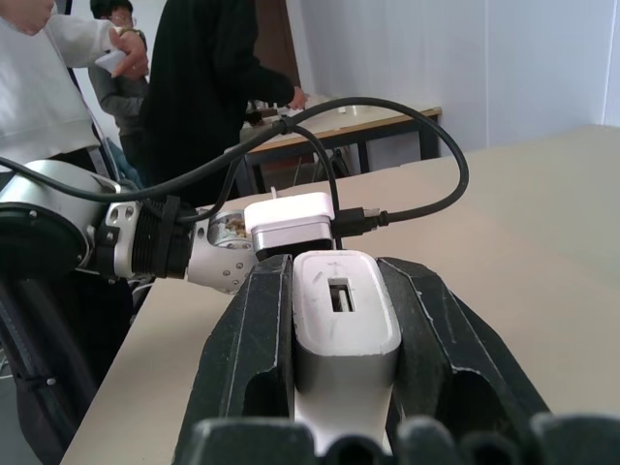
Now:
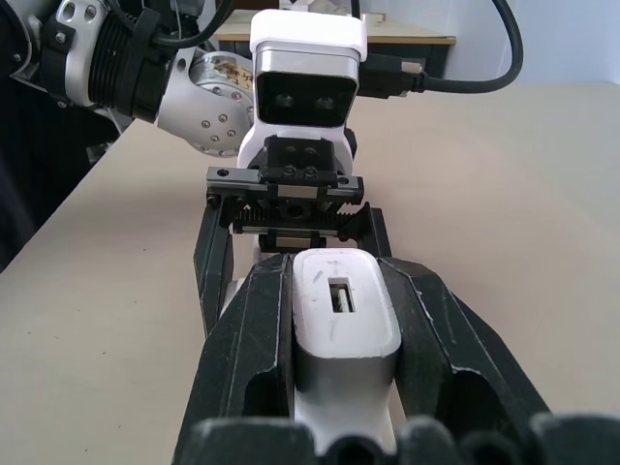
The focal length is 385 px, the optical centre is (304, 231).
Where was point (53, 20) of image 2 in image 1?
[103, 225]
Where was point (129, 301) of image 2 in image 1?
hidden
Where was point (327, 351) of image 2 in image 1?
moved
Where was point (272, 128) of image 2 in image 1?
hidden
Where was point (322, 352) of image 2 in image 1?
moved
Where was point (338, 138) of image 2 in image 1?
hidden
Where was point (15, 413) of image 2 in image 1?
out of view
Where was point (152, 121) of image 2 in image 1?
[182, 277]
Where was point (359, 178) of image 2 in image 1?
hidden
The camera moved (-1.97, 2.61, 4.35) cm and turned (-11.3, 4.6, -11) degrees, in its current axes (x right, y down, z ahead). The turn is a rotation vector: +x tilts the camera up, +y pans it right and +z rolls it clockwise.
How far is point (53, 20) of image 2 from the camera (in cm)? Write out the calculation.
Match in image 1: (103, 225)
Lens distortion: small
Without the rotation = (103, 225) rotated by (11.3, -4.6, 11) degrees = (67, 101)
Shift in y = 101 - 20 = 81 px
Pixels from centre = 101 - 231 = -130 px
Depth = (focal length * move down - pixels from centre * move ahead) / shift = (385 * 2.61 - (-130) * 4.35) / 81 = (1004.85 - (-565.5)) / 81 = 1570.35 / 81 = 19.4 cm
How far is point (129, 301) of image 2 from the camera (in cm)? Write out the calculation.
Match in image 1: hidden, so can't triangulate
Depth by eye: about 19.5 cm
